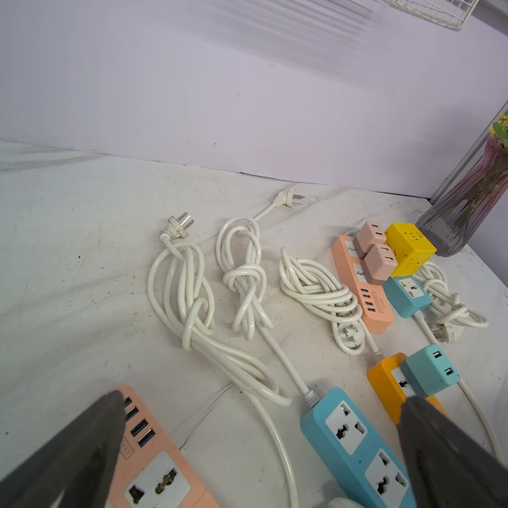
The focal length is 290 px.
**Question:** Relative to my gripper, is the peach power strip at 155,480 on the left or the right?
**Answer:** Pretty sure it's left.

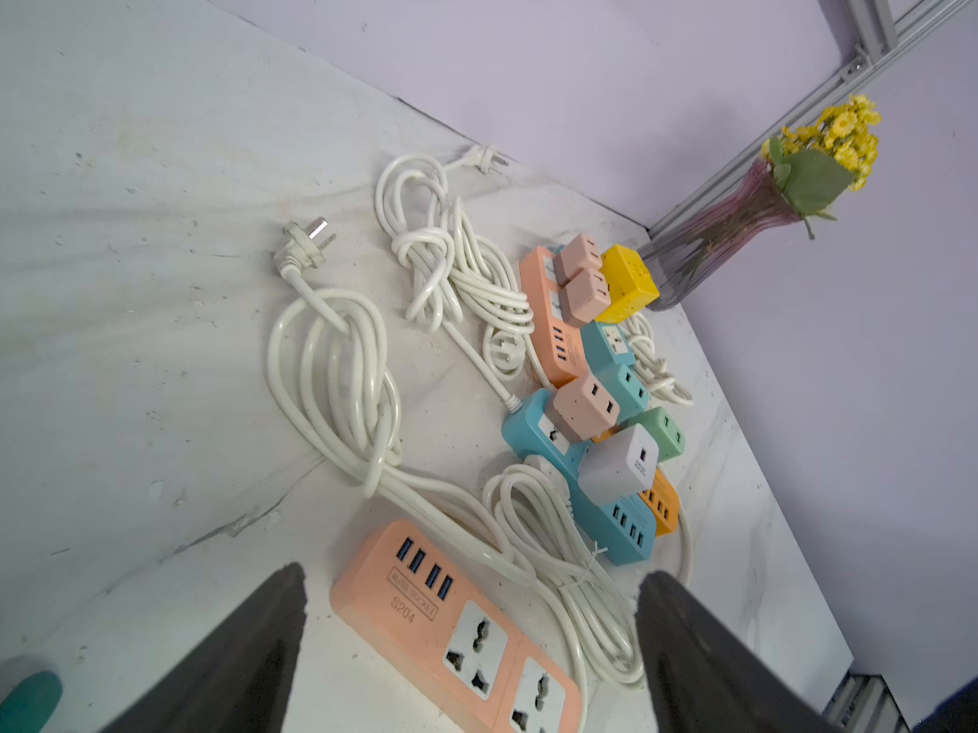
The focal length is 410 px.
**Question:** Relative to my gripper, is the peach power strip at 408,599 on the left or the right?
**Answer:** Pretty sure it's left.

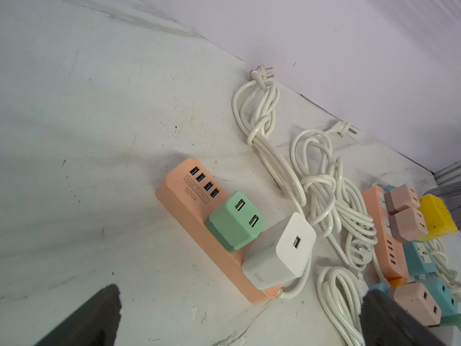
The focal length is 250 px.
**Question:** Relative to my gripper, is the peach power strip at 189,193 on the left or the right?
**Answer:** Pretty sure it's left.

